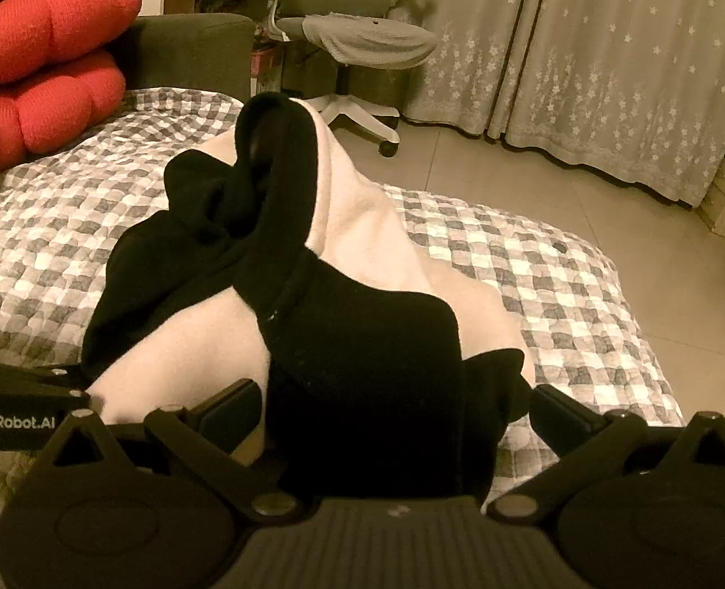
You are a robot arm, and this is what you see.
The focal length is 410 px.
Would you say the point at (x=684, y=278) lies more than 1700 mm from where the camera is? nope
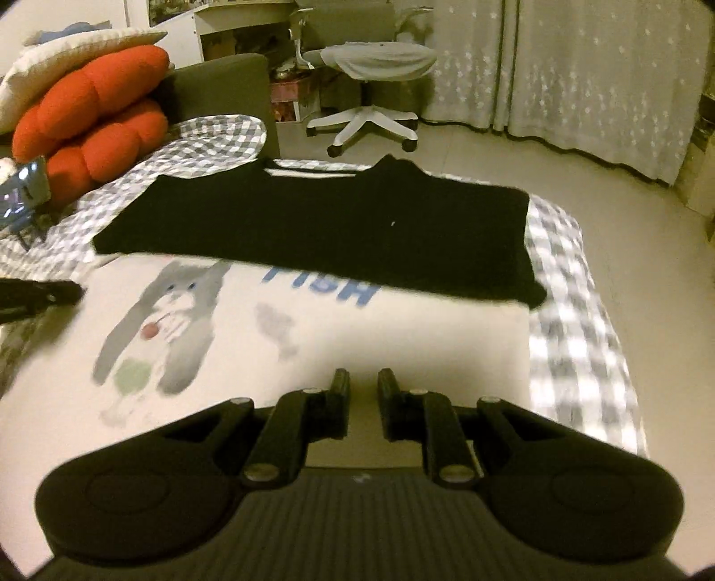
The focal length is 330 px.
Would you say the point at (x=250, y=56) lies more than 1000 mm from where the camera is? nope
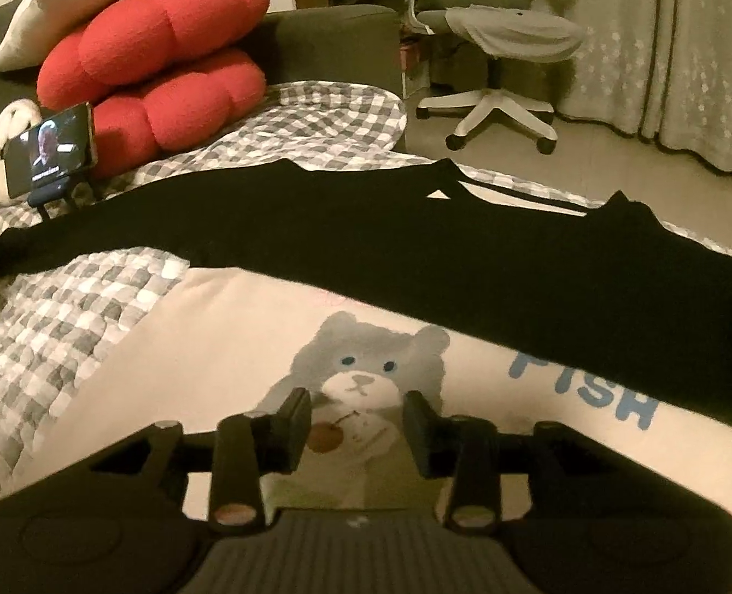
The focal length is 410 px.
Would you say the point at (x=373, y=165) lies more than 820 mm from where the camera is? nope
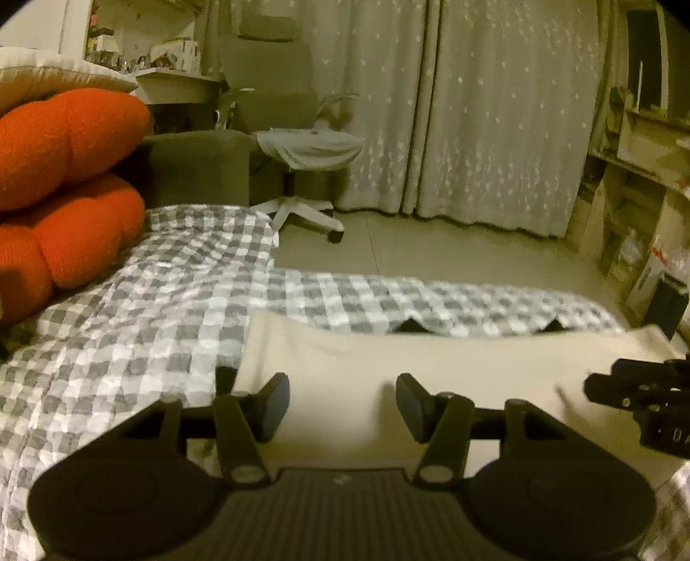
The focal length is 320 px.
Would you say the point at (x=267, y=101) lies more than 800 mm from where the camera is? yep
